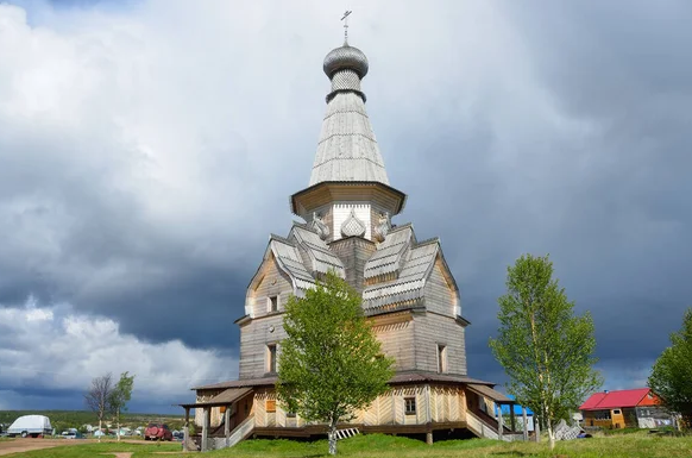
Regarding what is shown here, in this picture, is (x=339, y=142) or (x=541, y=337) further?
(x=339, y=142)

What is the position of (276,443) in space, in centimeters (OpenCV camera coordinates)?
(-354, 1090, 2711)

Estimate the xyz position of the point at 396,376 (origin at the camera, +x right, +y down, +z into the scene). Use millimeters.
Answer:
(2658, 7756, 28016)

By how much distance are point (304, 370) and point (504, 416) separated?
82.4 feet

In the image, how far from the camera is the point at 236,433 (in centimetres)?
2835

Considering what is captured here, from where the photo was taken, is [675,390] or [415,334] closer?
[415,334]

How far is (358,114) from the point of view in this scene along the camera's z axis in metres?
40.7

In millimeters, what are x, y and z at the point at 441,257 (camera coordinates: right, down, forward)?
(5958, 1775, 33129)

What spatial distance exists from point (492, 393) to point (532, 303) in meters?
10.9

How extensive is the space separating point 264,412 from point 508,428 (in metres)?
14.0

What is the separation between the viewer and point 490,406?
32010mm

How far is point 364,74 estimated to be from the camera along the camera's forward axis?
43045 millimetres

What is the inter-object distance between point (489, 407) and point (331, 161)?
63.5ft

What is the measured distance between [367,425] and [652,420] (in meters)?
45.7

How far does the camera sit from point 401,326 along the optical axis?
2965cm

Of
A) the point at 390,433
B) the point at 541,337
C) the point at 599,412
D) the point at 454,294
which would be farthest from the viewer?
the point at 599,412

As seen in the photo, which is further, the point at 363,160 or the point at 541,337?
the point at 363,160

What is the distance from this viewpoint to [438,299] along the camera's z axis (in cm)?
3179

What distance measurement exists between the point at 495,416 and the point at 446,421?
5972mm

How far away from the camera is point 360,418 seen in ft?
93.6

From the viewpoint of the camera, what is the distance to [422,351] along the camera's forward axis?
95.1 feet

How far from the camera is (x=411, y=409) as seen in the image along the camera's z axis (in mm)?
26979

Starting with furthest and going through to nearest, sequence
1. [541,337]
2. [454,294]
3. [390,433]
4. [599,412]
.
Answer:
[599,412], [454,294], [390,433], [541,337]
